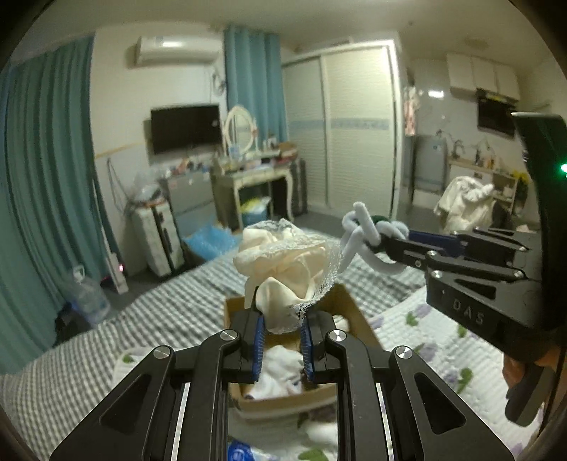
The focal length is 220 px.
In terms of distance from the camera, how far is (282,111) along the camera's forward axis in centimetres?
242.8

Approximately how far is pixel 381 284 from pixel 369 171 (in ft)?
6.166

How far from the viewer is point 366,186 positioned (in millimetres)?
2147

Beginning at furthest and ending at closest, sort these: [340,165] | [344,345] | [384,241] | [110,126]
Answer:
[340,165] → [110,126] → [384,241] → [344,345]

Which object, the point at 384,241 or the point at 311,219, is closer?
the point at 384,241

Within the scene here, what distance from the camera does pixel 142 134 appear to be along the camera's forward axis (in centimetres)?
146.1

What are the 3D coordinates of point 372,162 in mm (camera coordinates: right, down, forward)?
(934, -761, 1992)

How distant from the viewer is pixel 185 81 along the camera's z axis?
155.0 cm

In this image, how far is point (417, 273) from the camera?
503 mm

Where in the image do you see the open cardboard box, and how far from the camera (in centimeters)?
[354,312], 34.0 centimeters

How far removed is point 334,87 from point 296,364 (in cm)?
247.1

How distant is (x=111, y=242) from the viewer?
1496 mm

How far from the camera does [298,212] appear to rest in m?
2.609

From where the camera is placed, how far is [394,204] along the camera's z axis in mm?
2006

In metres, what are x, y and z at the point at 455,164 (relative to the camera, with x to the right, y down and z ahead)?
(2.510, -1.061, 2.277)

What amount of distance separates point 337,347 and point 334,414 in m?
0.303

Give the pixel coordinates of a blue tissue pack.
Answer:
[245,452]

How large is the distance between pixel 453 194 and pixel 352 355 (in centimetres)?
166.9

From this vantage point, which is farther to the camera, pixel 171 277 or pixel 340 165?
pixel 340 165
